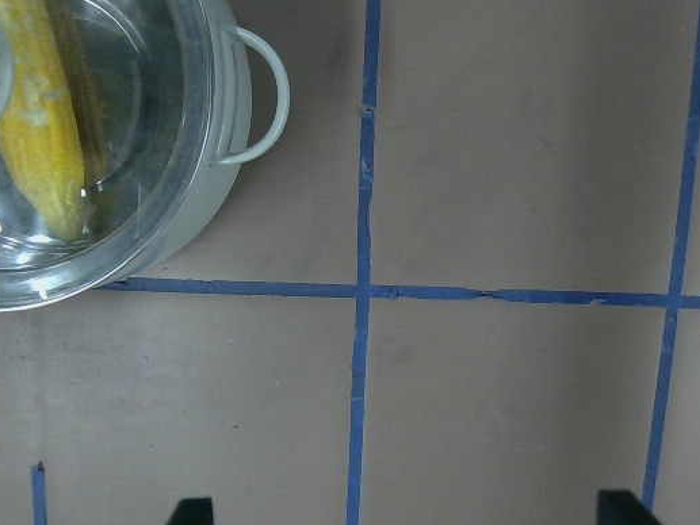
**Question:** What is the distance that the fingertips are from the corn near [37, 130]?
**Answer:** Around 311 millimeters

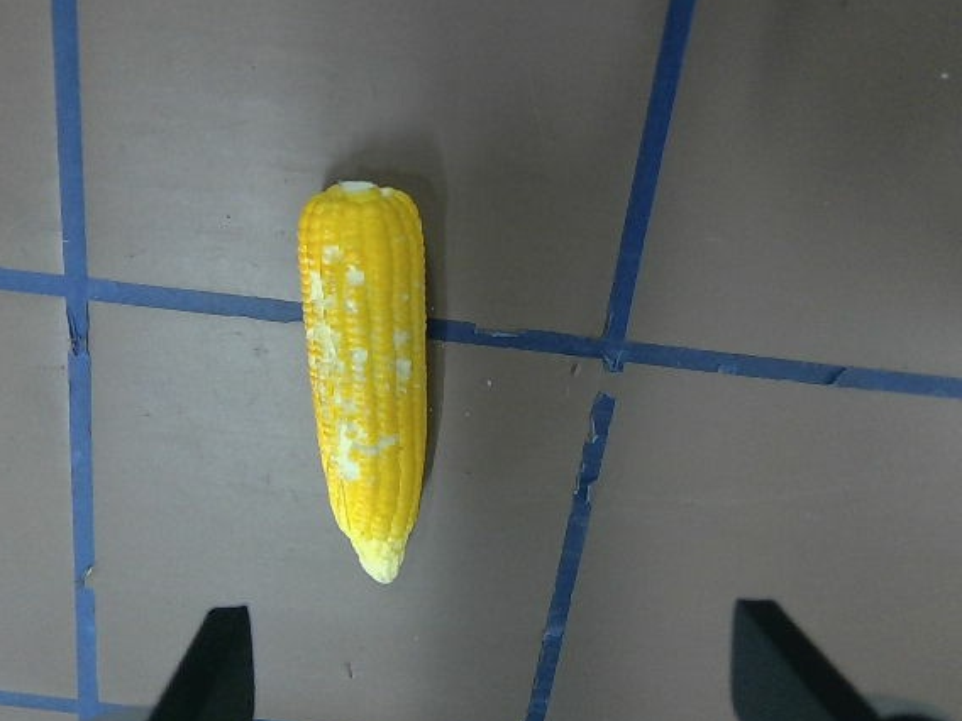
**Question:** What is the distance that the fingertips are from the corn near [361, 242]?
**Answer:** Around 164 millimeters

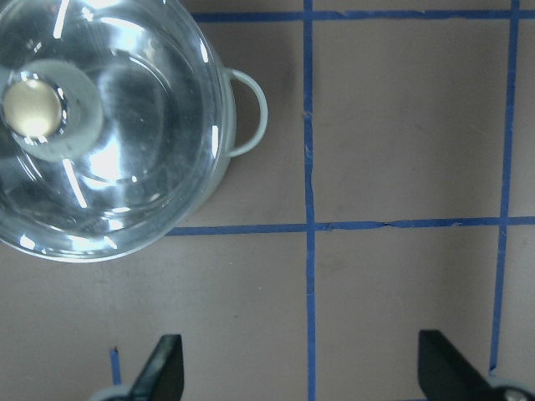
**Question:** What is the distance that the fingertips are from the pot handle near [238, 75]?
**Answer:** Around 227 millimeters

